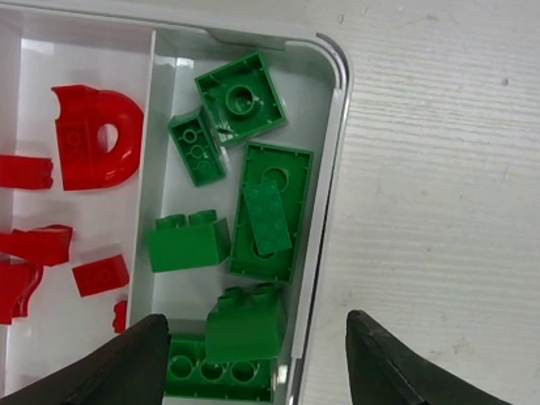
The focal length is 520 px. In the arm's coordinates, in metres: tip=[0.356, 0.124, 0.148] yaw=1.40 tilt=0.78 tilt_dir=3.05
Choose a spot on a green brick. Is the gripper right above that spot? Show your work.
Green brick: pixel (183, 241)
Going straight down, the gripper lands at: (279, 277)
Error right in the image ~ -0.041 m
Error up in the image ~ 0.018 m
Image right, in the arm's axes = (cos(yaw), sin(yaw)) = (cos(1.40), sin(1.40)) = (0.170, 0.985)
Image up, in the arm's axes = (-sin(yaw), cos(yaw)) = (-0.985, 0.170)
Move = error right * image right + error up * image up = -0.041 * (0.170, 0.985) + 0.018 * (-0.985, 0.170) = (-0.025, -0.037) m
Target = tip + move = (0.356, 0.124) + (-0.025, -0.037) = (0.331, 0.087) m
Length of the move = sqrt((-0.025)**2 + (-0.037)**2) = 0.045 m
Lined up (within 0.02 m)? 0.045 >= 0.02, so no
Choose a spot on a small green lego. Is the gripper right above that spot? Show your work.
Small green lego: pixel (188, 129)
Going straight down, the gripper lands at: (279, 277)
Error right in the image ~ -0.040 m
Error up in the image ~ 0.068 m
Image right, in the arm's axes = (cos(yaw), sin(yaw)) = (cos(1.40), sin(1.40)) = (0.170, 0.985)
Image up, in the arm's axes = (-sin(yaw), cos(yaw)) = (-0.985, 0.170)
Move = error right * image right + error up * image up = -0.040 * (0.170, 0.985) + 0.068 * (-0.985, 0.170) = (-0.074, -0.028) m
Target = tip + move = (0.356, 0.124) + (-0.074, -0.028) = (0.282, 0.096) m
Length of the move = sqrt((-0.074)**2 + (-0.028)**2) = 0.079 m
Lined up (within 0.02 m)? 0.079 >= 0.02, so no
